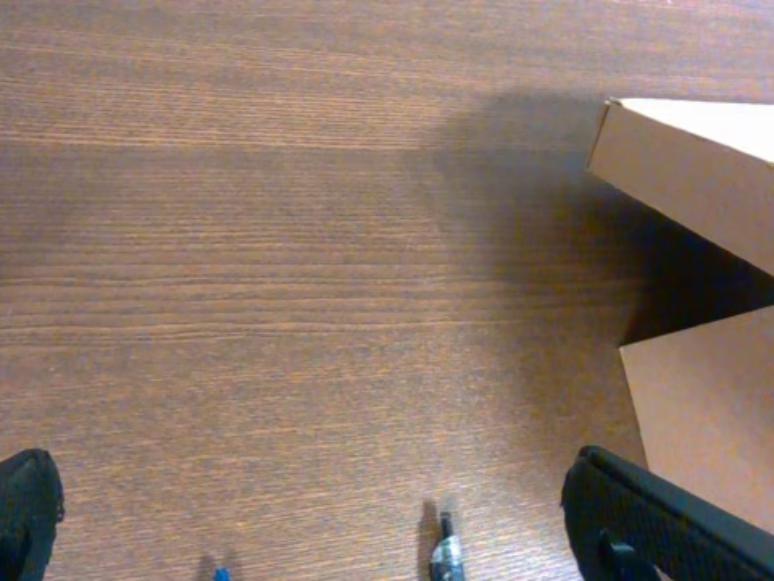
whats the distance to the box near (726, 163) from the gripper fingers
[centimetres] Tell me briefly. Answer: About 22.8 cm.
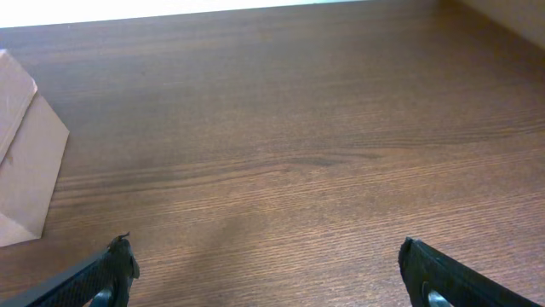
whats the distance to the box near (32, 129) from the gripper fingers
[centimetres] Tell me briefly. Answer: About 27.8 cm.
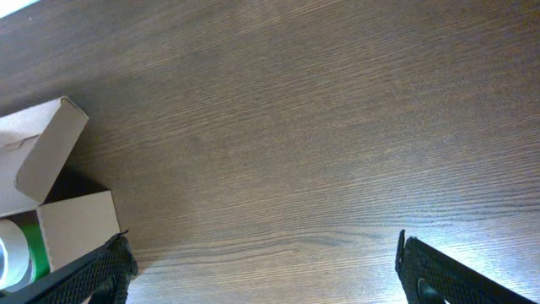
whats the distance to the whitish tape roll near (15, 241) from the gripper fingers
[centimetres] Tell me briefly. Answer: About 40.9 cm.
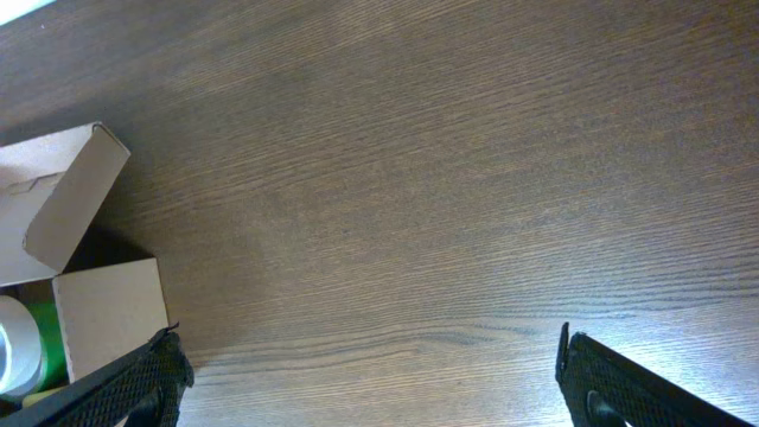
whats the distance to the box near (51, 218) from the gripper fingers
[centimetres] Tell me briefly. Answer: About 31.4 cm.
